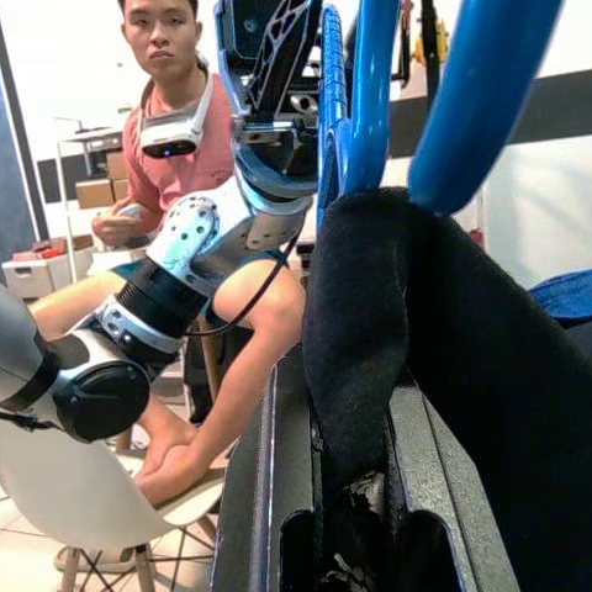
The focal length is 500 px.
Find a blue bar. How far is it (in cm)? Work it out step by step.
Location: (500, 42)
Edges: (440, 87), (518, 113)
Size in the image = sqrt((518 - 440)^2 + (113 - 87)^2) = 82 px
Real size: about 1.0 cm
Depth = focal length * real size / size in the image = 500 * 1.0 / 82 = 6.1 cm
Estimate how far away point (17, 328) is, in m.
0.306
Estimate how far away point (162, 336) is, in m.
0.368
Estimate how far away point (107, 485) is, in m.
0.849
